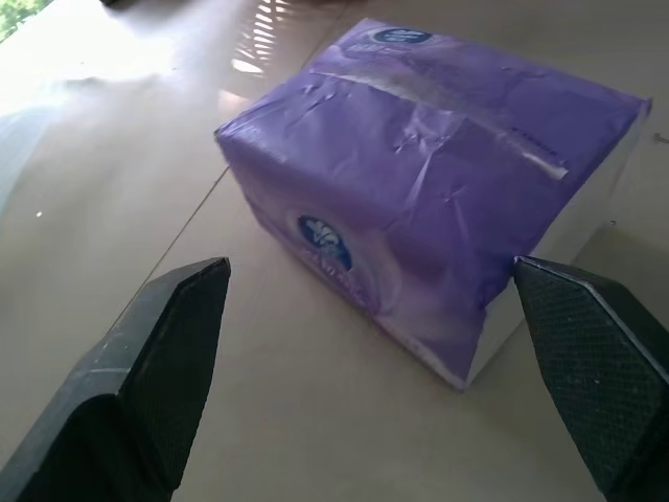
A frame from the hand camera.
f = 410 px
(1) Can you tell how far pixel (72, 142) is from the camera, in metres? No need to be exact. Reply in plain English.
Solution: From where the picture was taken, pixel (72, 142) is about 0.33 metres away.
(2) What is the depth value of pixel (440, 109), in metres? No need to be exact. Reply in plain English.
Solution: Pixel (440, 109) sits 0.13 metres from the camera.
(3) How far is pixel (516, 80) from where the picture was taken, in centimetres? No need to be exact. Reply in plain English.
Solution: In this image, the depth of pixel (516, 80) is roughly 13 centimetres.
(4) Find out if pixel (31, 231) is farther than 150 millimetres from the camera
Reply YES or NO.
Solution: YES
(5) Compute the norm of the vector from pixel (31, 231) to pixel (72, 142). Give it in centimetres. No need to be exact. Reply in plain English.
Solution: The Euclidean distance from pixel (31, 231) to pixel (72, 142) measures 9 centimetres.
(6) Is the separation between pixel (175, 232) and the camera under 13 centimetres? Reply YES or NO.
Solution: NO
